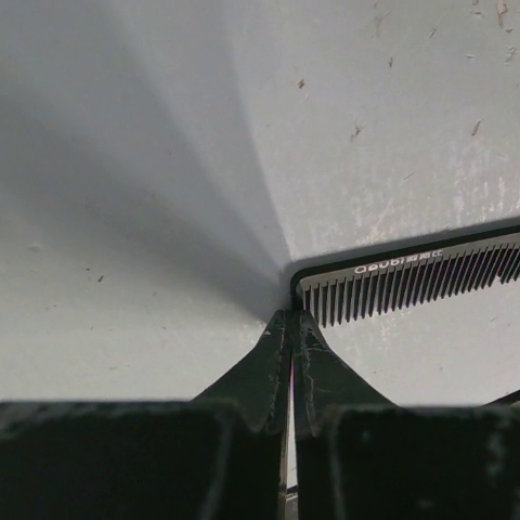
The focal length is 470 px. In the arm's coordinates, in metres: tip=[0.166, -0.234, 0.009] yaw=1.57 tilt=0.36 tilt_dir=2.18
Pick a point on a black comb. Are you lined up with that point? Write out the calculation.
Black comb: pixel (350, 289)
Where the gripper would land: (290, 314)
Error right in the image ~ 0.020 m
Error up in the image ~ 0.007 m
Image right, in the arm's axes = (cos(yaw), sin(yaw)) = (cos(1.57), sin(1.57)) = (0.001, 1.000)
Image up, in the arm's axes = (-sin(yaw), cos(yaw)) = (-1.000, 0.001)
Move = error right * image right + error up * image up = 0.020 * (0.001, 1.000) + 0.007 * (-1.000, 0.001) = (-0.007, 0.020) m
Goal = tip + move = (0.166, -0.234) + (-0.007, 0.020) = (0.159, -0.214) m
Distance to move = sqrt((-0.007)**2 + 0.020**2) = 0.021 m
Lined up (within 0.02 m)? 0.021 >= 0.02, so no
